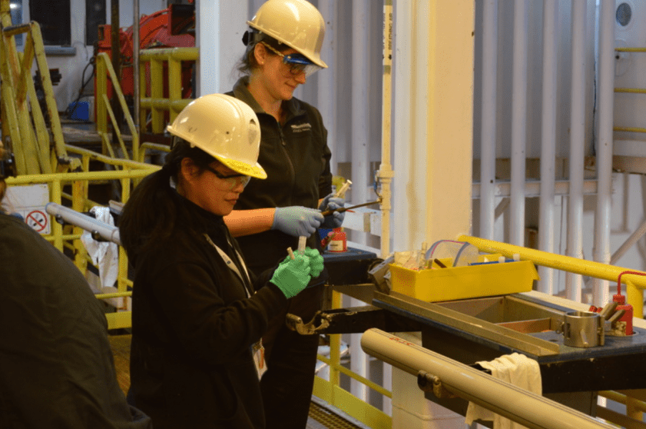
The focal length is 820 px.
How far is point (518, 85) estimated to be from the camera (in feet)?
25.4

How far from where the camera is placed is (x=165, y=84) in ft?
42.8

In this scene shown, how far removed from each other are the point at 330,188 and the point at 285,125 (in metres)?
0.55

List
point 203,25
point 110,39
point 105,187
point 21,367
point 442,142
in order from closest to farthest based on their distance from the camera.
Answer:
1. point 21,367
2. point 442,142
3. point 203,25
4. point 105,187
5. point 110,39

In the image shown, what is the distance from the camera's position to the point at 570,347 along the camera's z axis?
2.22 m

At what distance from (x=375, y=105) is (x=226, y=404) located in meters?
5.70

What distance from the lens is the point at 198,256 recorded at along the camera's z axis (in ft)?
6.27

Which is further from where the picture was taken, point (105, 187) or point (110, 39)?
point (110, 39)

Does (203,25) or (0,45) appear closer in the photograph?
(203,25)

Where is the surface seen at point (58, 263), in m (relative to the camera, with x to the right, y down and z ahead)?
(-0.54, 0.10, 1.69)

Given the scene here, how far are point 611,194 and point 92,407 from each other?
313 inches

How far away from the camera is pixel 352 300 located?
7335 mm

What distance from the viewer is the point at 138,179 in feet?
19.0

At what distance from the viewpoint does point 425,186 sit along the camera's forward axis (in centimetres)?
340

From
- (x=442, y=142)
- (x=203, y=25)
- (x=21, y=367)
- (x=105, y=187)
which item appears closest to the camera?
(x=21, y=367)

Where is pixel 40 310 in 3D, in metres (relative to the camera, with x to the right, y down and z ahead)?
(-0.55, 0.19, 1.62)

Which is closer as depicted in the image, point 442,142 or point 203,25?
point 442,142

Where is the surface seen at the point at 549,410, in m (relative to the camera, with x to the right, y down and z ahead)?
(0.48, 0.41, 1.74)

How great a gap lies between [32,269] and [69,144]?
8697 mm

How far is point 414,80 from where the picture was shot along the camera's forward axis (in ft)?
11.2

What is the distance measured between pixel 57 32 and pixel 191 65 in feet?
27.4

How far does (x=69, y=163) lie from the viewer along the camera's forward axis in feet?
20.8

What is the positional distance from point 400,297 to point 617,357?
0.80 metres
